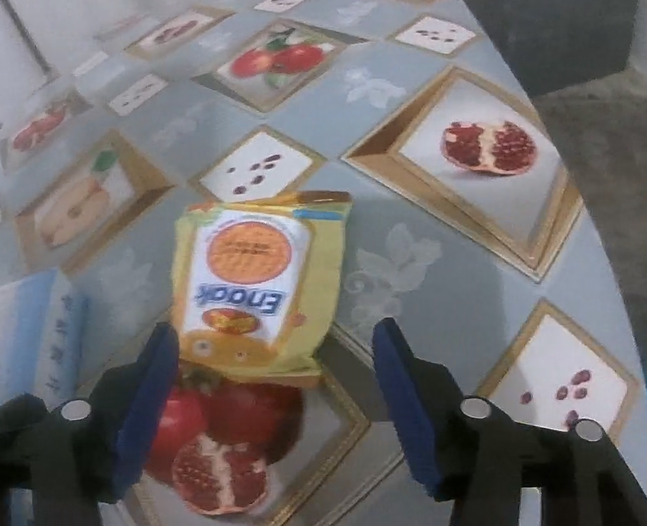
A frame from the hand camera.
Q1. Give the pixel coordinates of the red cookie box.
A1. The camera can't see the red cookie box from here.

